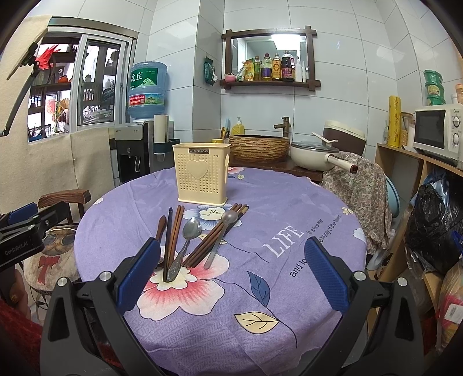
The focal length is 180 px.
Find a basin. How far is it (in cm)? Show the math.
Location: (249, 148)
Edges: (259, 135), (259, 162)
Apparent size = 162 - 135 = 27 px
Physical size ≈ 14.8 cm
Distance from the camera = focal length × physical size / apparent size = 180 × 14.8 / 27 = 98.7 cm
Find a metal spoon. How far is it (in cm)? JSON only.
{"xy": [192, 229], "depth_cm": 33.6}
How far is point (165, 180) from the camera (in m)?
0.625
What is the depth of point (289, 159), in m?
1.115
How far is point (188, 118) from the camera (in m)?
1.073
